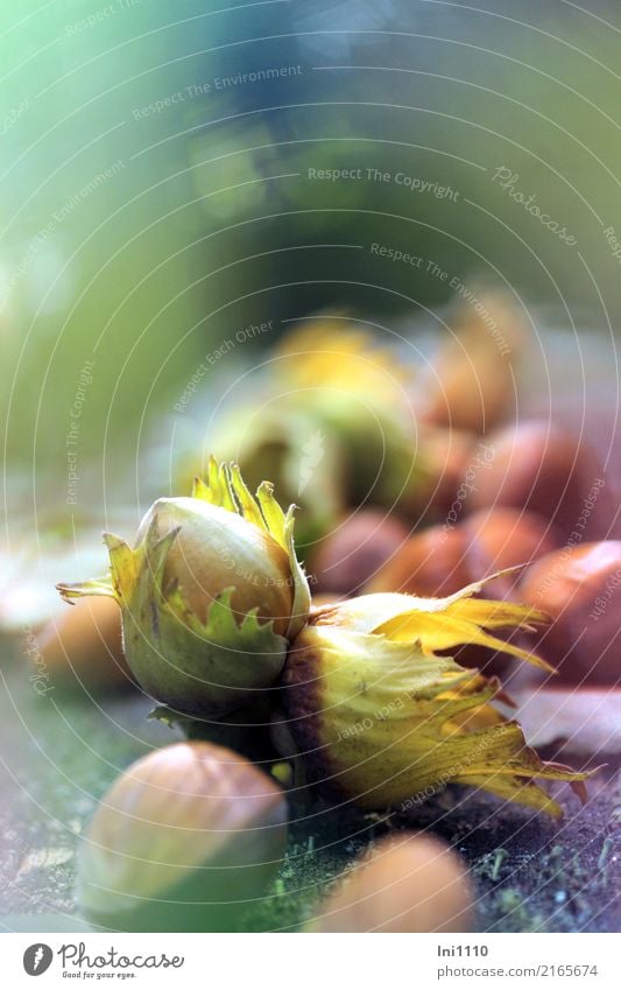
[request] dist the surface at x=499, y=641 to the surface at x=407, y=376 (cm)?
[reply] Approx. 2.8 centimetres.
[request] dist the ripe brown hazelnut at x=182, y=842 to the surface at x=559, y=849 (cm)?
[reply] Approx. 3.4 centimetres.
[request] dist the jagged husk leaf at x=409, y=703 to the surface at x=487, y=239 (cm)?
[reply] Approx. 4.7 centimetres.
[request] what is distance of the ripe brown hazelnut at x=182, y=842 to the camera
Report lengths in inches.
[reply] Approx. 5.5 inches.
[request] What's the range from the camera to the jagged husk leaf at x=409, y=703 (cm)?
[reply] Approx. 13.3 centimetres.
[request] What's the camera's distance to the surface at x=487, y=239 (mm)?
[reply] Approx. 153 millimetres.
